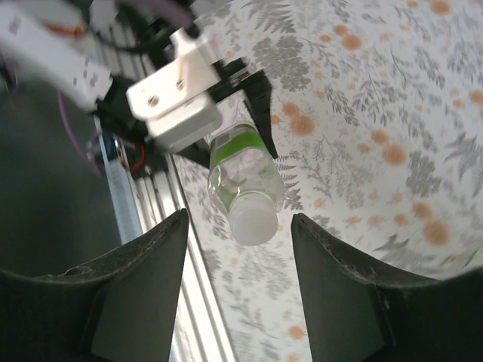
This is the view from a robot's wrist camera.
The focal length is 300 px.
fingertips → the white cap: 5 cm
